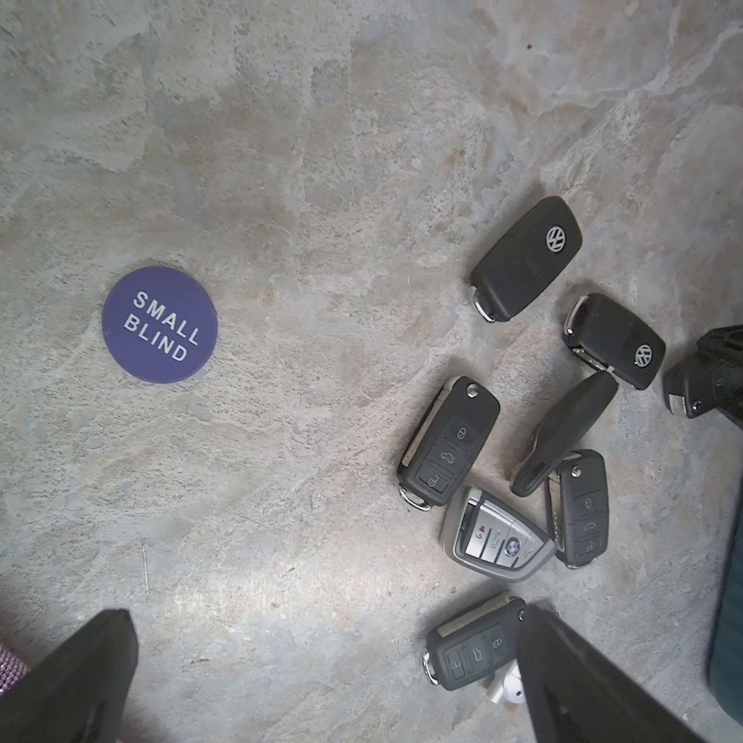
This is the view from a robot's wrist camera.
Prompt: Give your best guess for how wide the silver key fob located at (490, 537) is. Report lengths in centimeters. Reply in plain English.
Response: Measured across, the silver key fob located at (490, 537) comes to 3.8 cm.

